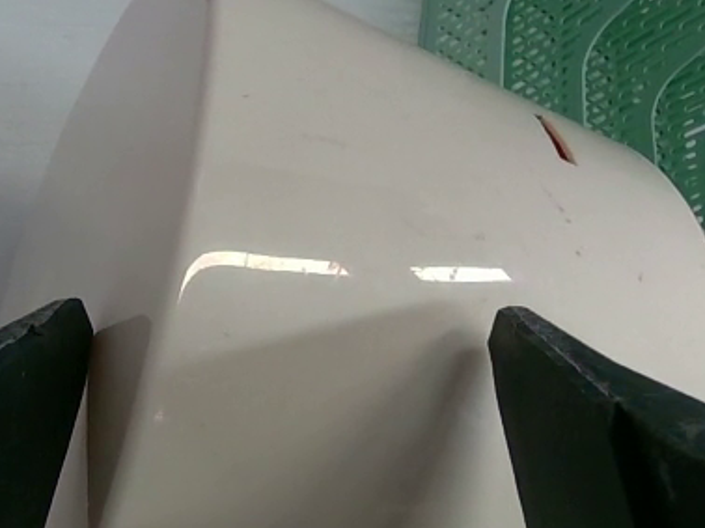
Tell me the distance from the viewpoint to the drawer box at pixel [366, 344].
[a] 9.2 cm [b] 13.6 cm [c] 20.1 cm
[b]
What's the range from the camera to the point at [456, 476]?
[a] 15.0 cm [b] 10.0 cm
[a]
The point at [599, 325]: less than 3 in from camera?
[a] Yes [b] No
[b]
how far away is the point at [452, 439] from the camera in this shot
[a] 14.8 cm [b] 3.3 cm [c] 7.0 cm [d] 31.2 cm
[a]
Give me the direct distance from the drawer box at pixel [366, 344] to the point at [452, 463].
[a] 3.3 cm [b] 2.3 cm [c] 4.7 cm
[a]
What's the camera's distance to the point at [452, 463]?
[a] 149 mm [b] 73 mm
[a]
